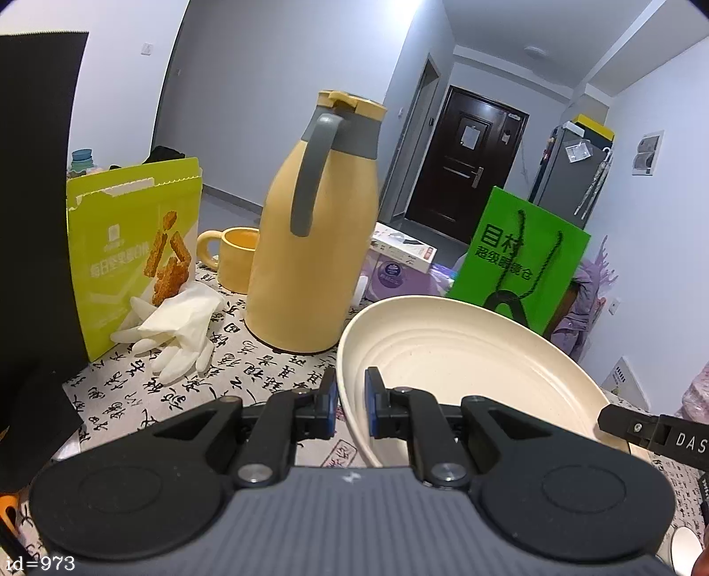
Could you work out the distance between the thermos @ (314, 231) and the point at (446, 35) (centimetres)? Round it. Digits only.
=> 417
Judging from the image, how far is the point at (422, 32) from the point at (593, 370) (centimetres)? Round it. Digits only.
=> 315
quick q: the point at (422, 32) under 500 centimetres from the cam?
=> Yes
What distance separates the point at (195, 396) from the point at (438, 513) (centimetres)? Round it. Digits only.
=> 33
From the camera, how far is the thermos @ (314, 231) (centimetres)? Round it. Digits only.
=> 35
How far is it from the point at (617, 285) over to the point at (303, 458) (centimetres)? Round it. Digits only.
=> 216
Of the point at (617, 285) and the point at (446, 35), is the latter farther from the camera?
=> Yes
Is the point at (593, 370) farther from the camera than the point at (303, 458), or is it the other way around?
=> point at (593, 370)
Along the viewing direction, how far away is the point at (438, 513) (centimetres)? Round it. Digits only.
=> 5
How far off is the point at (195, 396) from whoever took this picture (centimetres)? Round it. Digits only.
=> 31
